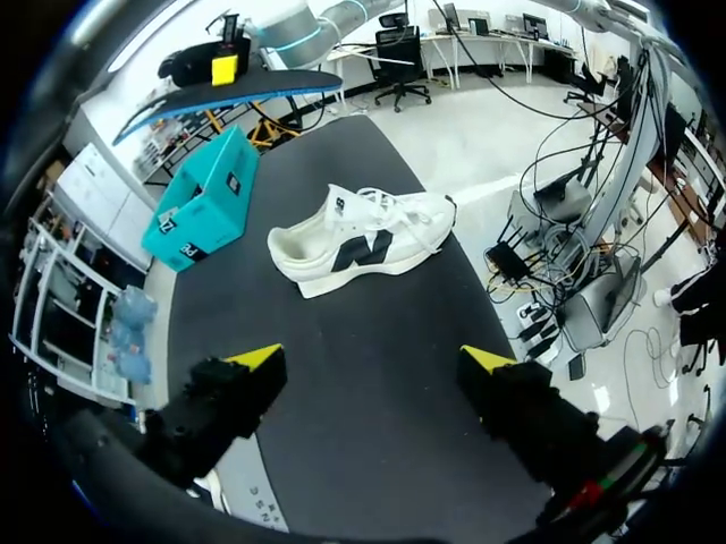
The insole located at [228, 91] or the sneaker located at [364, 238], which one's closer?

insole

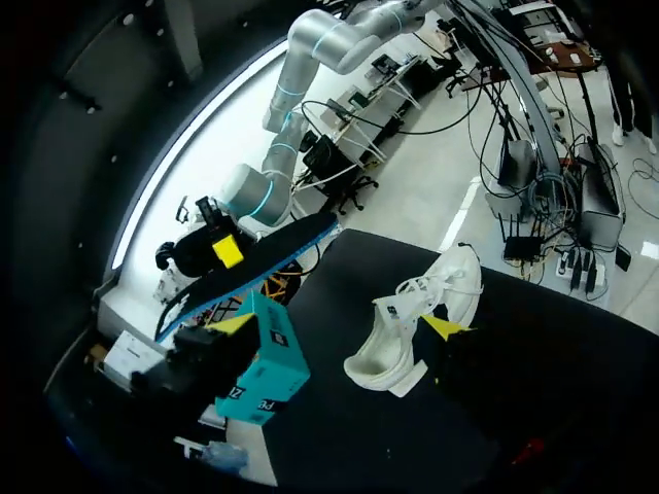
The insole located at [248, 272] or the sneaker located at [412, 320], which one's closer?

insole

